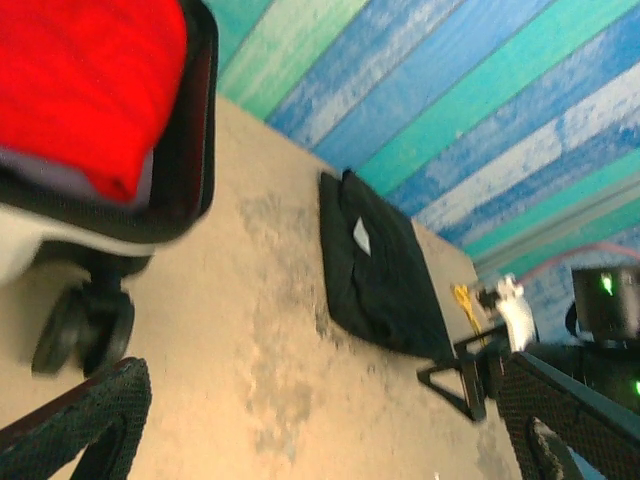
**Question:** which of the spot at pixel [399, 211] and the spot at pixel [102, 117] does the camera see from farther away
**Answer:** spot at pixel [399, 211]

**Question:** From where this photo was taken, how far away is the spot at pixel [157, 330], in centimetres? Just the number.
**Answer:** 32.1

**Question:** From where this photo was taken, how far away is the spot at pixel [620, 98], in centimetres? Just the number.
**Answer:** 64.8

